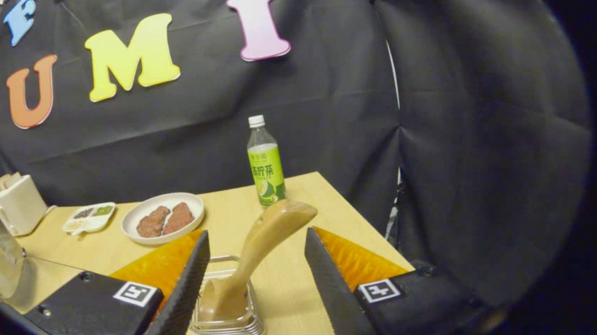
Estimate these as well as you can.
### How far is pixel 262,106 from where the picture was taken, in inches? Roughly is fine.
roughly 27 inches

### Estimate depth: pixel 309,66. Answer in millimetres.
roughly 676 millimetres

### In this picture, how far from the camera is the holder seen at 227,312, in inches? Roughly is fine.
roughly 6 inches

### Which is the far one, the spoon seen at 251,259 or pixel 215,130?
pixel 215,130

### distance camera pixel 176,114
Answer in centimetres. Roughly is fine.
roughly 62 centimetres

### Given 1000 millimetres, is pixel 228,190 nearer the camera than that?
yes

